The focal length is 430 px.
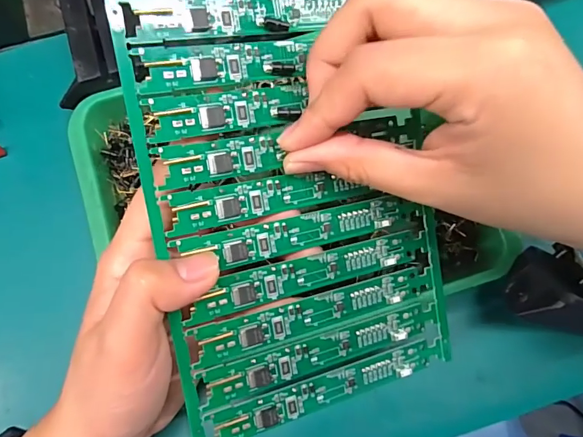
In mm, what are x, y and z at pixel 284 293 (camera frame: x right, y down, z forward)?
(-3, 30, 169)

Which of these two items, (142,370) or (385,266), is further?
(385,266)

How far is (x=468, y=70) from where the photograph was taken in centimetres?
11.7

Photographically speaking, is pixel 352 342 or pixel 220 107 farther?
pixel 352 342

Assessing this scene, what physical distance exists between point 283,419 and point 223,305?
0.05m

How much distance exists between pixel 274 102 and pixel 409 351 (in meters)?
0.12

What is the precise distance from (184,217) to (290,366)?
0.07m

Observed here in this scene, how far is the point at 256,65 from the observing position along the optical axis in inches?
6.23

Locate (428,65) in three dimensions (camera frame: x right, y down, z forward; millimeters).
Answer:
(37, -42, 119)

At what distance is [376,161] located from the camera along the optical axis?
15.0 centimetres

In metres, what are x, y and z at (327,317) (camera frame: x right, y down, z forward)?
(0.015, 0.041, 0.177)

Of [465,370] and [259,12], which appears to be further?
[465,370]

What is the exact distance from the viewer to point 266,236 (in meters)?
0.17

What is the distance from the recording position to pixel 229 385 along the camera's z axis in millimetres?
163

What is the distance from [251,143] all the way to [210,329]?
0.07 metres

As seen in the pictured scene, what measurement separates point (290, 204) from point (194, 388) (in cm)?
7.8

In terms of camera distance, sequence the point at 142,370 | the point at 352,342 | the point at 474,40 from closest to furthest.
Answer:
1. the point at 474,40
2. the point at 142,370
3. the point at 352,342

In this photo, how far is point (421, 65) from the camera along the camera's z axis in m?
0.12

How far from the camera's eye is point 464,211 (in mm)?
148

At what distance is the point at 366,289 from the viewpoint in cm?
18.5

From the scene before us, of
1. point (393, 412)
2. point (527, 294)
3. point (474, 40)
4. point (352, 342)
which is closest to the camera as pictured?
point (474, 40)

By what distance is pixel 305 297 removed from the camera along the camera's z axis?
0.17 m

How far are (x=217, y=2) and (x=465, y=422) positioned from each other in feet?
0.77
